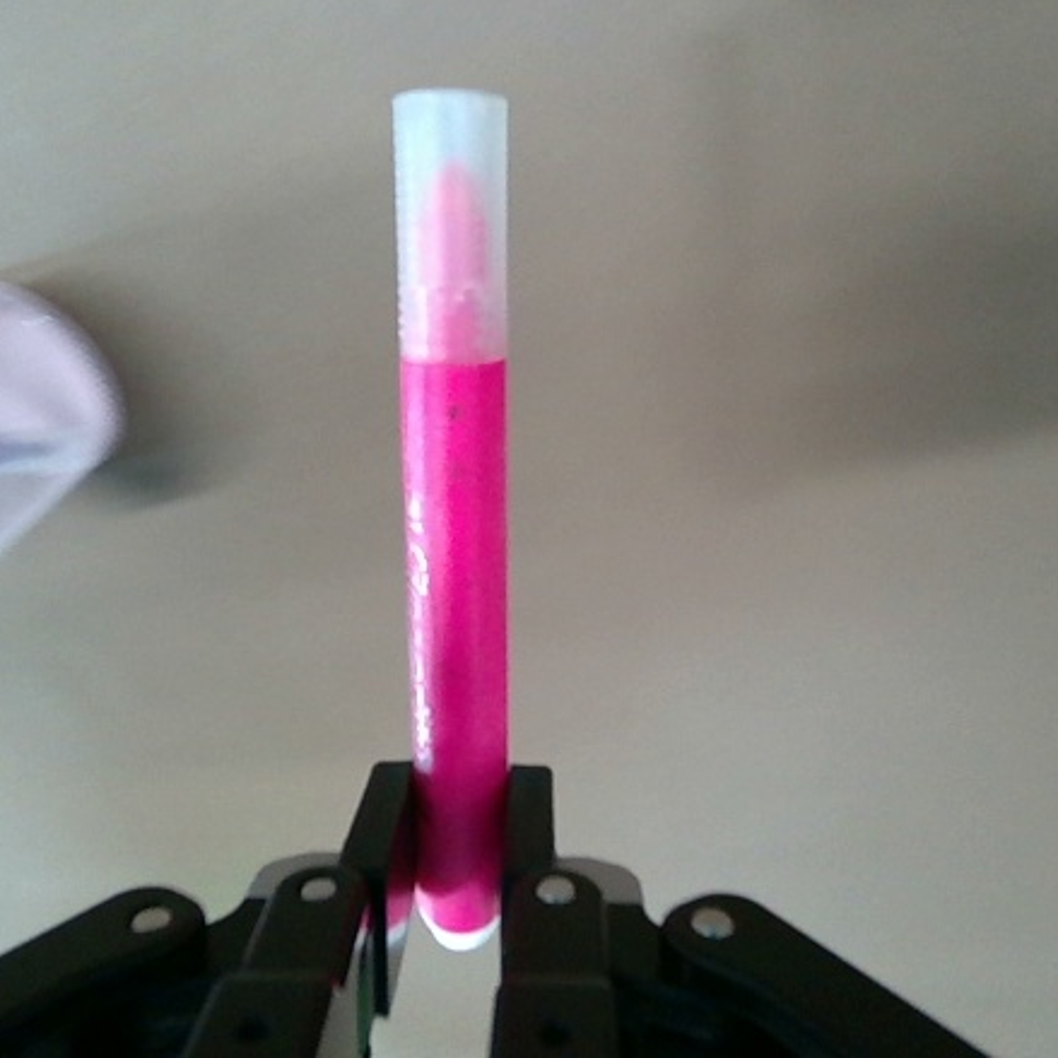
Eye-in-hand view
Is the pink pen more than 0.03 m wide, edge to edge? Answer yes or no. No.
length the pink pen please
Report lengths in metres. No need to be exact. 0.13
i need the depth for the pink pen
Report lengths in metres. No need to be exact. 0.12
